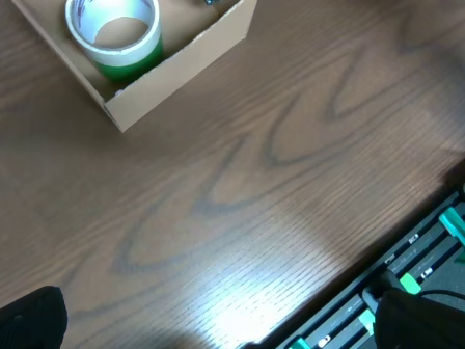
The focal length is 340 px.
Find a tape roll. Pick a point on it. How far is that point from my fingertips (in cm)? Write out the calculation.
Where the fingertips would meet: at (214, 307), depth ~ 9.5 cm
Tape roll: at (125, 62), depth ~ 33.7 cm
Ahead = object depth - fingertip depth = 33.7 - 9.5 = 24.2 cm
Right of the fingertips ~ -9.3 cm
Down from the fingertips ~ -15.9 cm
Distance = sqrt(ahead**2 + right**2 + down**2) = sqrt(24.2**2 + (-9.3)**2 + (-15.9)**2) = 30.4 cm
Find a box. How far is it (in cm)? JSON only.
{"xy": [219, 30], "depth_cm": 33.6}
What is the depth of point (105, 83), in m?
0.39
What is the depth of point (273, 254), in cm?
38.9
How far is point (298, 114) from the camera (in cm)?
40.9
